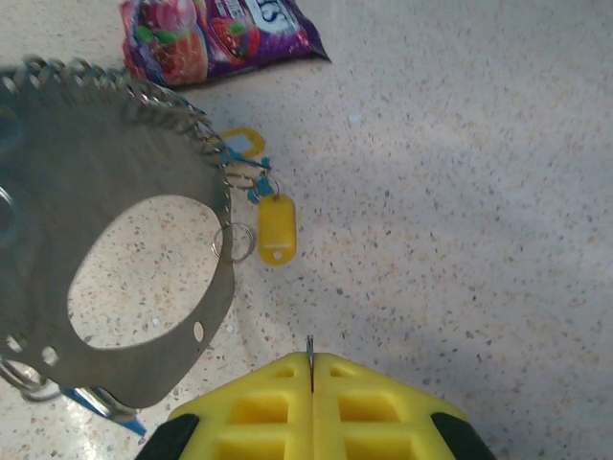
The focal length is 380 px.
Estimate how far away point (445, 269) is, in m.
0.213
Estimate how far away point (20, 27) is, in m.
0.354
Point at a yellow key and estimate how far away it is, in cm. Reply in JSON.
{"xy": [276, 228], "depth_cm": 22.9}
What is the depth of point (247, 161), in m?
0.254
